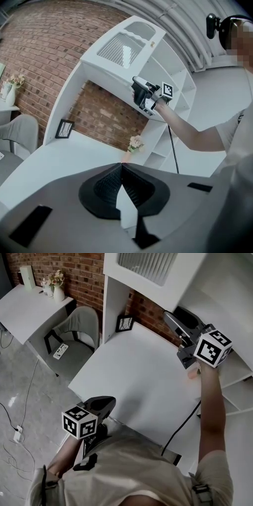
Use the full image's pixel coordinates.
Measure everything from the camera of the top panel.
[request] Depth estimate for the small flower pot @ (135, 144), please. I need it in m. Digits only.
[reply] 0.593
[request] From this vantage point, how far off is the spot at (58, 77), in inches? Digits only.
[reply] 17.2
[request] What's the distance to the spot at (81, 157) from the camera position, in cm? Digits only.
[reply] 42.7
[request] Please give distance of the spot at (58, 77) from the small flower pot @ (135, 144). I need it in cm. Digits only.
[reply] 88.8
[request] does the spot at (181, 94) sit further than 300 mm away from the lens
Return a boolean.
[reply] true
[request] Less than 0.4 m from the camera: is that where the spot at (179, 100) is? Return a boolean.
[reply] false
